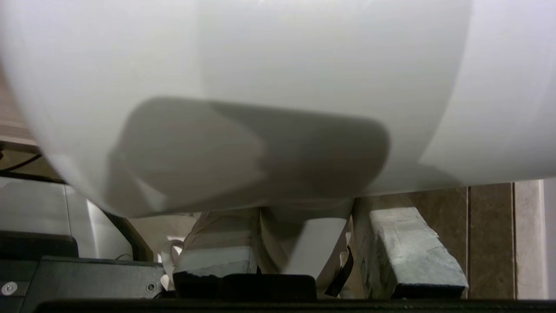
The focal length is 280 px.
**Is the spot at (441, 210) nearer than 30cm to the camera or not?
A) No
B) Yes**
A) No

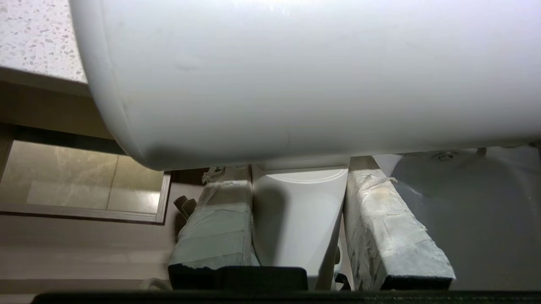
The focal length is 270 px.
**Is the light-wood drawer at (85, 248) nearer than 36cm to the camera or not?
A) No
B) Yes**
A) No

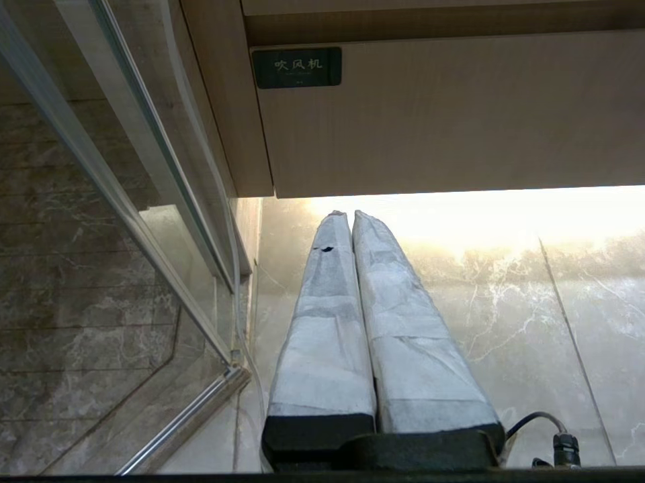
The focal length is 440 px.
**Is the spot at (539, 160) nearer than 40cm to the camera or not?
A) No
B) Yes**
A) No

